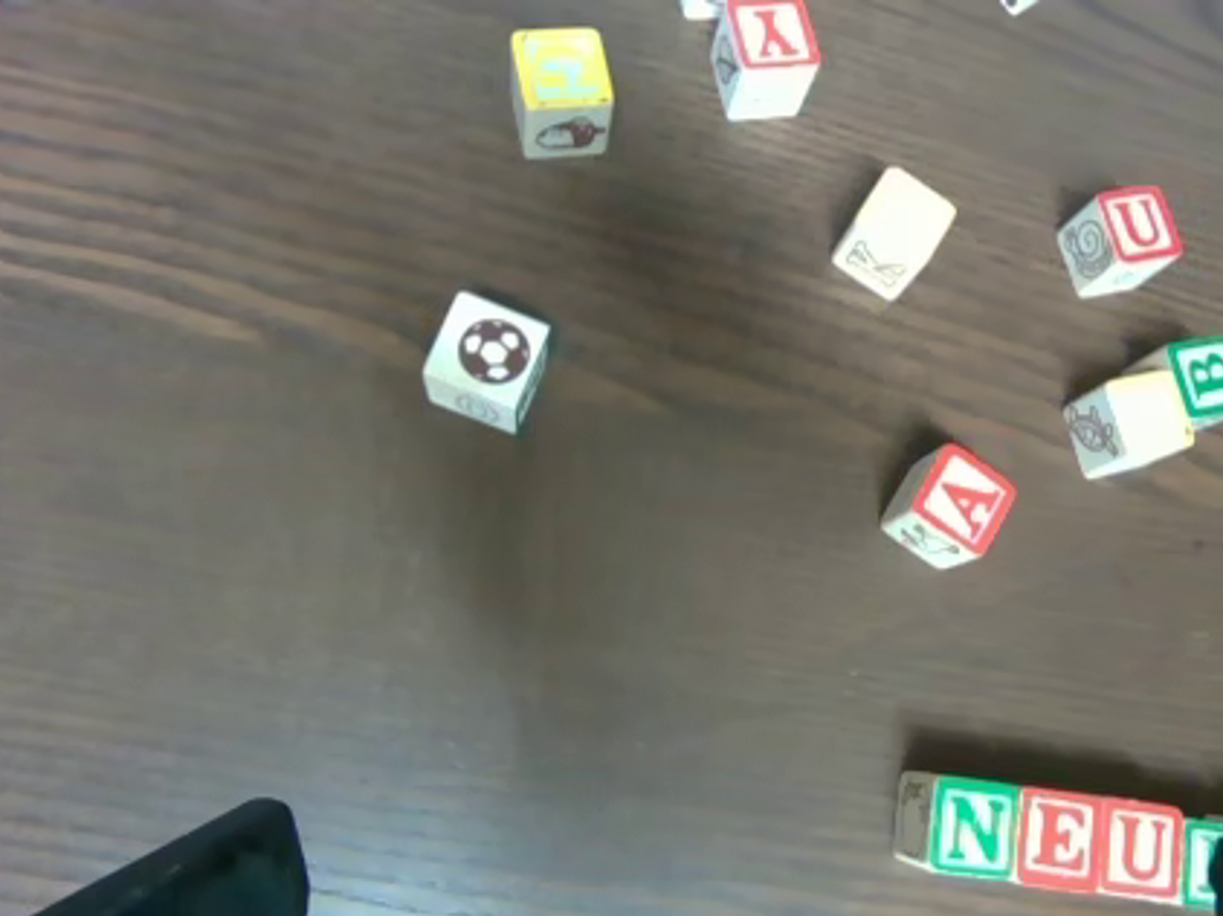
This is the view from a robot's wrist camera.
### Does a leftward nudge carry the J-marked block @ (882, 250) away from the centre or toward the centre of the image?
toward the centre

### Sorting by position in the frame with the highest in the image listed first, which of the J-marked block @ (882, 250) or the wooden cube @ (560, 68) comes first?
the wooden cube

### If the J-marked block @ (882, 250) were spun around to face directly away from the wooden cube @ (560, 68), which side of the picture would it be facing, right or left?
right

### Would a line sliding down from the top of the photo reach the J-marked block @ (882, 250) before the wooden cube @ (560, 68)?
no

